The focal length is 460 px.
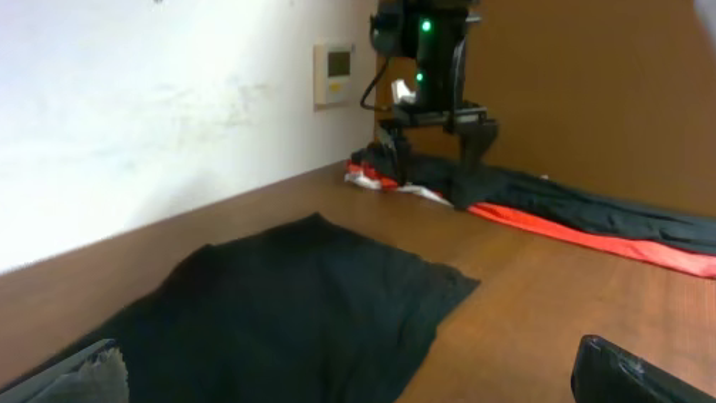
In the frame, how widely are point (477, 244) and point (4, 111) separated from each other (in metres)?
0.623

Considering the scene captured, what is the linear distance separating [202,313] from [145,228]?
0.281 metres

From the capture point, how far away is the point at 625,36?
794 mm

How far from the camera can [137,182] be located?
67.8 centimetres

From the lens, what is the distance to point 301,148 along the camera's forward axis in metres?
0.958

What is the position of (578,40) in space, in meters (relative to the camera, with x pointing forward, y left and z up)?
(0.839, -0.401, 0.293)

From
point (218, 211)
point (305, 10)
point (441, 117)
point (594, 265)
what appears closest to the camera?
point (441, 117)

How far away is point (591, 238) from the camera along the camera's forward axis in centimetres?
68.6

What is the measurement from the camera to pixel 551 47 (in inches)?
34.23

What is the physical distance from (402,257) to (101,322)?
358mm

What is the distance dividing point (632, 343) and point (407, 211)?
0.399m

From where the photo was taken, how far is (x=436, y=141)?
1.074m

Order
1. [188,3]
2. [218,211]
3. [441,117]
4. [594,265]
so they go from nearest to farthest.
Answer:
[441,117] < [594,265] < [188,3] < [218,211]

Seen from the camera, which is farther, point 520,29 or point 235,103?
point 520,29

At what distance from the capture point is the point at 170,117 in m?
0.700

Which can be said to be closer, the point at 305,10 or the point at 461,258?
the point at 461,258

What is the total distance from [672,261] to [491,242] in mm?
236

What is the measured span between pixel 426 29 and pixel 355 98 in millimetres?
556

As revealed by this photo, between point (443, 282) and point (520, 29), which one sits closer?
point (443, 282)

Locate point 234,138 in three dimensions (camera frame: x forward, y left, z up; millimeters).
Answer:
(808, 217, 110)

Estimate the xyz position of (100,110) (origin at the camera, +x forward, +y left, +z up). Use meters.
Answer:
(0.614, 0.346, 0.123)

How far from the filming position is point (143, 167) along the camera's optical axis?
67.9 centimetres

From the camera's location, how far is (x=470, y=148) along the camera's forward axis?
59.3 centimetres
